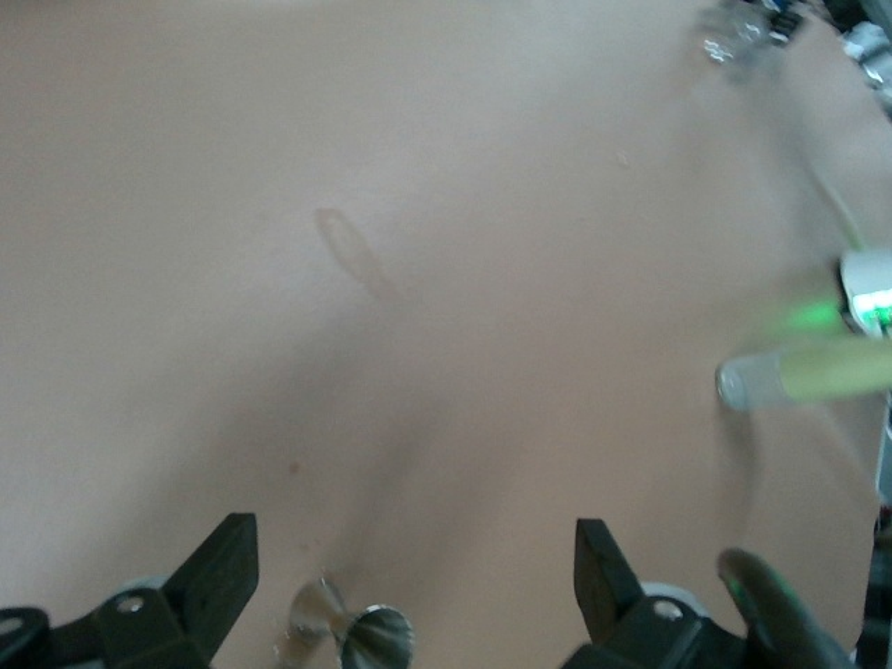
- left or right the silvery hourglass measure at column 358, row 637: left
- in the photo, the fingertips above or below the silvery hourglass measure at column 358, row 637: above
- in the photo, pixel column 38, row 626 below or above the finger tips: below
